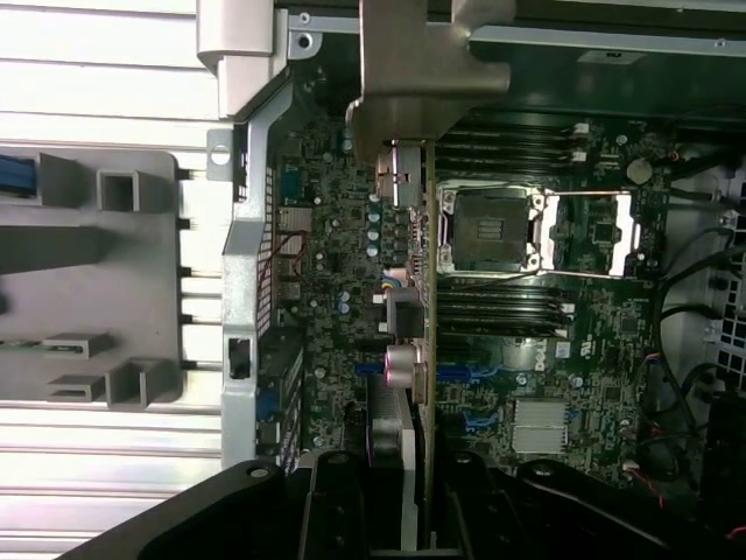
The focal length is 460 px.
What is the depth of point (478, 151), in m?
0.351
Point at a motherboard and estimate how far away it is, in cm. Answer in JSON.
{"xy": [544, 338], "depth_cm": 36.8}
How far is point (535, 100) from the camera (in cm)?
32.5
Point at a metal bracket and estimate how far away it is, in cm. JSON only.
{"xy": [423, 78], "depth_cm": 8.6}
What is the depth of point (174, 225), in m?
0.370
